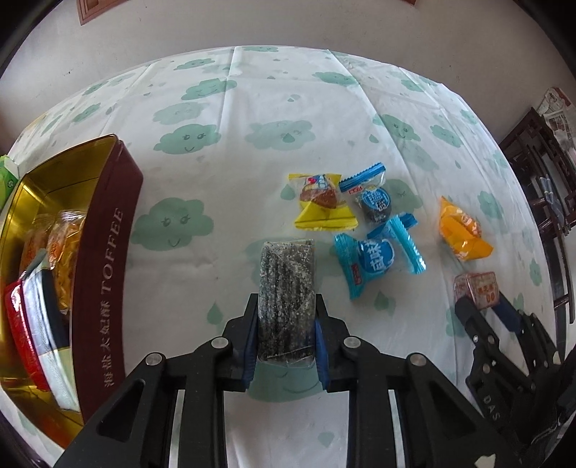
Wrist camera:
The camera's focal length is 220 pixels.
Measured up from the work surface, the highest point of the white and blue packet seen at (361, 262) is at 0.03 m.
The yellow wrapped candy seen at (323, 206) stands 0.02 m high.
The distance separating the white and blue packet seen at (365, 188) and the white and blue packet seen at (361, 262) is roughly 0.06 m.
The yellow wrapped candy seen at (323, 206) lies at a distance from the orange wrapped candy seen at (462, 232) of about 0.12 m.
